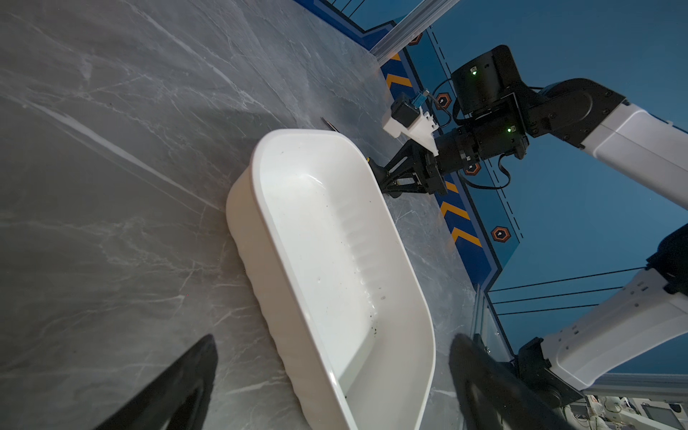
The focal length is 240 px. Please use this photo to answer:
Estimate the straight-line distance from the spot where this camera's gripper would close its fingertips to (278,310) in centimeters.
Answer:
8.5

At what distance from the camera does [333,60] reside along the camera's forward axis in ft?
1.460

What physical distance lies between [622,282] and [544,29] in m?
0.607

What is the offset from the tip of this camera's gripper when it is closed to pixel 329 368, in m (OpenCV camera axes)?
(-0.004, 0.039, 0.054)

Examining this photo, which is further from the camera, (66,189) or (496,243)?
(496,243)

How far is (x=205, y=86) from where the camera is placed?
0.216 meters

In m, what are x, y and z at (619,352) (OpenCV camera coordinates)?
(0.405, 0.189, 0.346)

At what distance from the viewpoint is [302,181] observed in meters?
0.273

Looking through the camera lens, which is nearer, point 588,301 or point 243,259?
point 243,259

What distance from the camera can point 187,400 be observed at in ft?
0.245

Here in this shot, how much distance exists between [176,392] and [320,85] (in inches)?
15.25

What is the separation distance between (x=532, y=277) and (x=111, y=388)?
2.879 ft

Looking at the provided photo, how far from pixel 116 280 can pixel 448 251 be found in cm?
63.4

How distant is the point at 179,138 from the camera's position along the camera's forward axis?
18.4 cm

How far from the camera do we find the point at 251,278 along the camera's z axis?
0.183 meters

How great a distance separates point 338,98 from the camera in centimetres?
41.2

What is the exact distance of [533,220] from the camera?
660 millimetres

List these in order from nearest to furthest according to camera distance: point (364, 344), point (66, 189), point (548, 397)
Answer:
point (66, 189) < point (364, 344) < point (548, 397)

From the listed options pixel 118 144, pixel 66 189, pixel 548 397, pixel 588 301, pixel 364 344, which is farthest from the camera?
pixel 588 301

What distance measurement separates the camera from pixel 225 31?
25.8 cm

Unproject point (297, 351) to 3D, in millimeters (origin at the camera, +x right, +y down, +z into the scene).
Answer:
(-28, 89, 164)

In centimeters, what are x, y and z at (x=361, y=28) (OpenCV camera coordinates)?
(5.9, -44.0, 61.9)

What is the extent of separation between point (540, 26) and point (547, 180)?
0.352 m

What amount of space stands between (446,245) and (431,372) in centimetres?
43.6

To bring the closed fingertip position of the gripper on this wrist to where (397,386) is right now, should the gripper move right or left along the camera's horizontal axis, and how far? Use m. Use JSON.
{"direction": "right", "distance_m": 0.058}

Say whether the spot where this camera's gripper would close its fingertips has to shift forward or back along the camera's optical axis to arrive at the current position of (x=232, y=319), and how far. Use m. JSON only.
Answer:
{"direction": "forward", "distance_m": 0.077}

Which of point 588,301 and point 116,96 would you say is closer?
point 116,96
